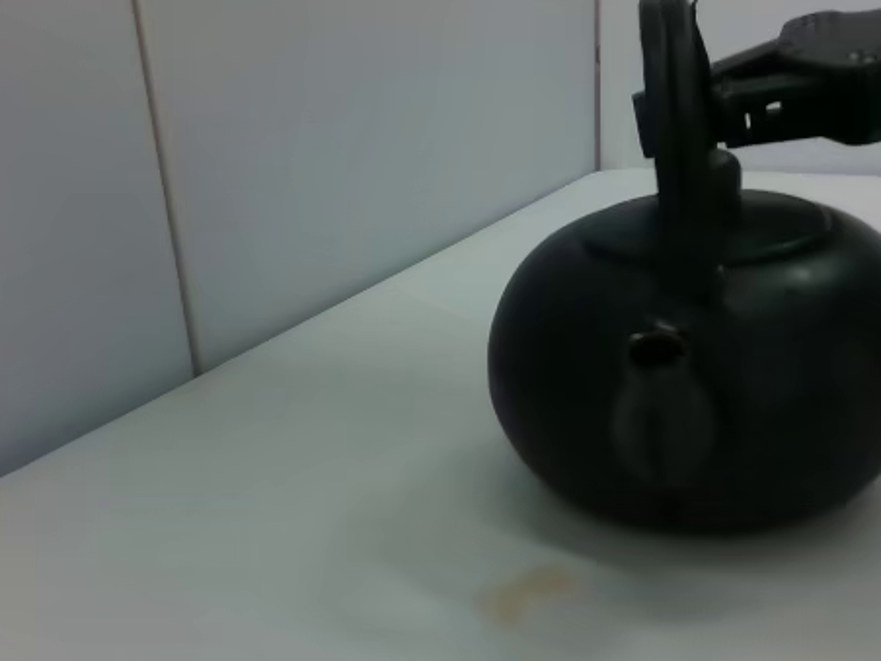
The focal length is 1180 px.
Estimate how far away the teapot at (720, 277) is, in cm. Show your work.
Actual span ≈ 13.9 cm
Endpoints: (686, 533), (752, 50)
Apparent span = √((752 − 686)² + (533 − 50)²) = 487 px
Distance from the camera = focal length × actual span ÷ apparent span = 1180 × 13.9 ÷ 487 = 33.7 cm
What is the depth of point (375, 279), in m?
0.641
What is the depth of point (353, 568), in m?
0.374
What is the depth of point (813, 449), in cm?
33.3
